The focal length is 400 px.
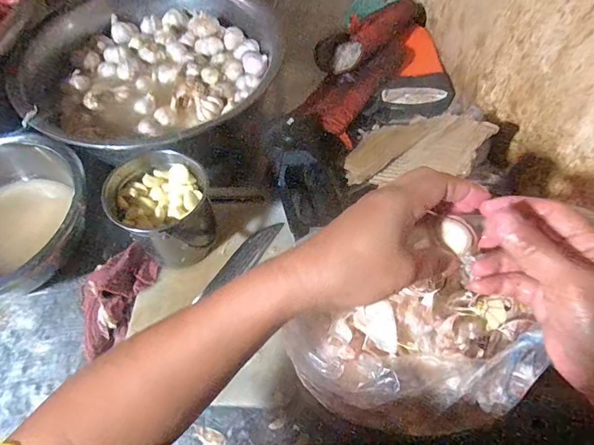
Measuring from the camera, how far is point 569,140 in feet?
1.42

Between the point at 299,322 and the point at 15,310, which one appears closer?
the point at 299,322

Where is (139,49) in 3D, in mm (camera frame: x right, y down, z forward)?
(-305, -336, 766)

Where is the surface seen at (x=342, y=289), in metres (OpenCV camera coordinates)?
(0.028, 0.040, 0.239)

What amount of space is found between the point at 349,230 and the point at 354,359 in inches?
7.16

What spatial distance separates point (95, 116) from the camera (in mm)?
685

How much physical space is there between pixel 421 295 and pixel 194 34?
67.1 cm

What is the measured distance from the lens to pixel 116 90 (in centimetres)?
71.1

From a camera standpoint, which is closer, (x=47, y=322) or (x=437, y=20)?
(x=47, y=322)

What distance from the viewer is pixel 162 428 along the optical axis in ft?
0.83

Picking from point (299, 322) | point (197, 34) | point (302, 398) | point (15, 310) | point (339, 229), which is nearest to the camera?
point (339, 229)

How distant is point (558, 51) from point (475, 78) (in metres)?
0.20

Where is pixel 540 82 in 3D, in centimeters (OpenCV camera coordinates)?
(29.9, -17.2, 48.5)

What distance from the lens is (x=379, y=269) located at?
9.40 inches

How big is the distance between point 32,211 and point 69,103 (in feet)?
0.66

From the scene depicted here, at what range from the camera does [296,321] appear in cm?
40.2

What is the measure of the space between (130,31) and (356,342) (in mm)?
749

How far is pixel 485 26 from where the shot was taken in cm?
61.6

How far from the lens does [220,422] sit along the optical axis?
0.51 meters

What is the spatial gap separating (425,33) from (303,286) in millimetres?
767

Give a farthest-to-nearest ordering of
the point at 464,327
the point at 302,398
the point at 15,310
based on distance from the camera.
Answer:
the point at 15,310
the point at 302,398
the point at 464,327

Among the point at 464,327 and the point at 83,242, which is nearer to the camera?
the point at 464,327

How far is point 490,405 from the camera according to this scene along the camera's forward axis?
14.27 inches
